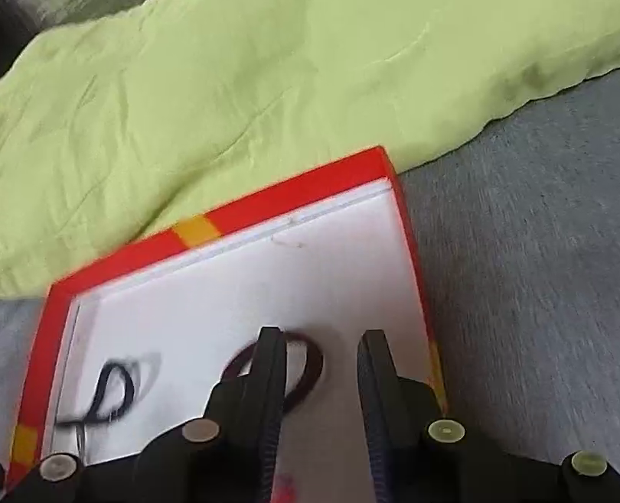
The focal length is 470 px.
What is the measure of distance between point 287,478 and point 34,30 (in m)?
1.00

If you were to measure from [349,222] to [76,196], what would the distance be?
19.8 centimetres

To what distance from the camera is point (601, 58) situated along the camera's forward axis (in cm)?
20.5

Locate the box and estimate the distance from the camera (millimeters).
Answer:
(230,219), 271 millimeters

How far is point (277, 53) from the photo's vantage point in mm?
282

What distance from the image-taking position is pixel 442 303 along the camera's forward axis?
0.20 meters

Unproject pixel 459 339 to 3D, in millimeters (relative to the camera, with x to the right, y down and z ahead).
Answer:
(63, 37, 189)

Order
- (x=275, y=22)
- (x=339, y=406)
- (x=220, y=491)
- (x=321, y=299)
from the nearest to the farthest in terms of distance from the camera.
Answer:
(x=220, y=491) → (x=339, y=406) → (x=321, y=299) → (x=275, y=22)

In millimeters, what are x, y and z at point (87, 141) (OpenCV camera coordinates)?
(-161, -77, 306)

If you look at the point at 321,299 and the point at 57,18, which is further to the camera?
the point at 57,18

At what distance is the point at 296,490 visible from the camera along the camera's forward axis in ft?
0.58

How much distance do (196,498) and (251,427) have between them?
0.061 ft

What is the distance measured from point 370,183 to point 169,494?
0.669 ft

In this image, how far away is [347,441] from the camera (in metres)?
0.18

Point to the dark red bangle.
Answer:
[311,364]

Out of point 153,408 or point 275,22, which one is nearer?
point 153,408

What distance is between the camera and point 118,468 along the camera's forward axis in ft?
0.25

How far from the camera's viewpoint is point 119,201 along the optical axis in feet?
0.99

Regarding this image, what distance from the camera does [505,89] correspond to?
222 mm
